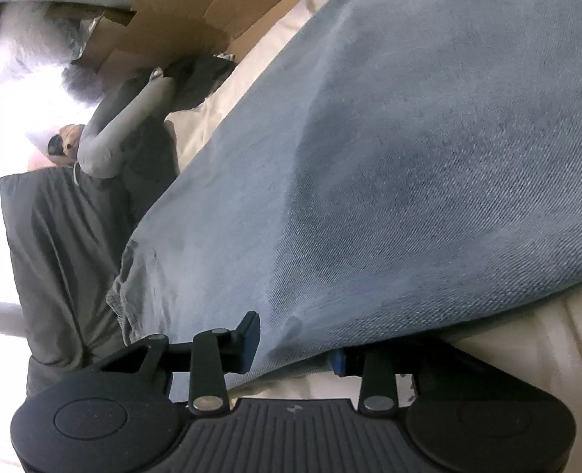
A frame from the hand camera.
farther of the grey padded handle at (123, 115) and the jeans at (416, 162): the grey padded handle
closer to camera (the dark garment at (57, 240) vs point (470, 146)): point (470, 146)
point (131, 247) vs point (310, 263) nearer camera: point (310, 263)
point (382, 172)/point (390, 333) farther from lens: point (382, 172)
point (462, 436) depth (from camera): 3.9 cm
